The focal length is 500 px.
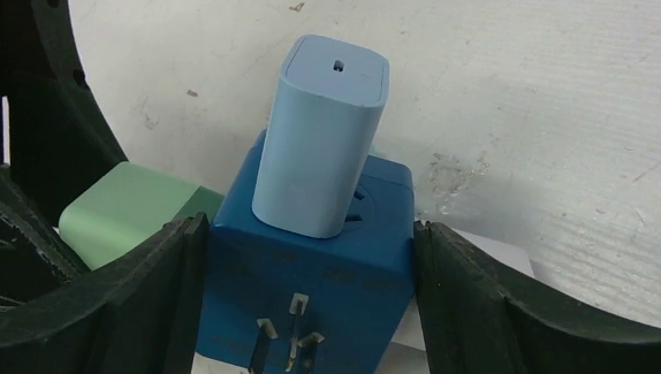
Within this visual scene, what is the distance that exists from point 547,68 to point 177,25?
26.9 cm

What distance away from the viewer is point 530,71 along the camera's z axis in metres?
0.214

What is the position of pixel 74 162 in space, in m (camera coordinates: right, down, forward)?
(-0.102, -0.010, 0.195)

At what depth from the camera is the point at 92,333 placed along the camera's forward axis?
0.240 feet

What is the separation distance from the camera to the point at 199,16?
0.356 metres

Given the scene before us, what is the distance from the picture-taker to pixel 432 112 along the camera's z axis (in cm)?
23.4

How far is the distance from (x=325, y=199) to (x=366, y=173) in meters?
0.043

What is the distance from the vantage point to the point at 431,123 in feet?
0.763

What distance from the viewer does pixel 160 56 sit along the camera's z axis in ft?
1.207

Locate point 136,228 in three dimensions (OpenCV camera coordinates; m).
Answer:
(-0.061, 0.013, 0.156)

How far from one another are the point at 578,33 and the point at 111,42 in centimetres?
36.1

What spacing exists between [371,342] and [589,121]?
0.409ft

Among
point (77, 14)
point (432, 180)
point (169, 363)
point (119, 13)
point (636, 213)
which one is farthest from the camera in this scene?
point (77, 14)

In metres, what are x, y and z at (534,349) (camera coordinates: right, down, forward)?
(0.028, 0.022, 0.069)

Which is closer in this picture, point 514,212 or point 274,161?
point 274,161

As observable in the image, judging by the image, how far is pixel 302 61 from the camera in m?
0.126

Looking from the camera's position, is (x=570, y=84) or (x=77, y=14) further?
(x=77, y=14)

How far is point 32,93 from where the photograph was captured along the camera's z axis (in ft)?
0.621

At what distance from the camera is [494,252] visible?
0.189 metres

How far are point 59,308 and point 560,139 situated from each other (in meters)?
0.185

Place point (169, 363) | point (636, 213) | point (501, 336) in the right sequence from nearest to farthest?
point (501, 336) < point (169, 363) < point (636, 213)
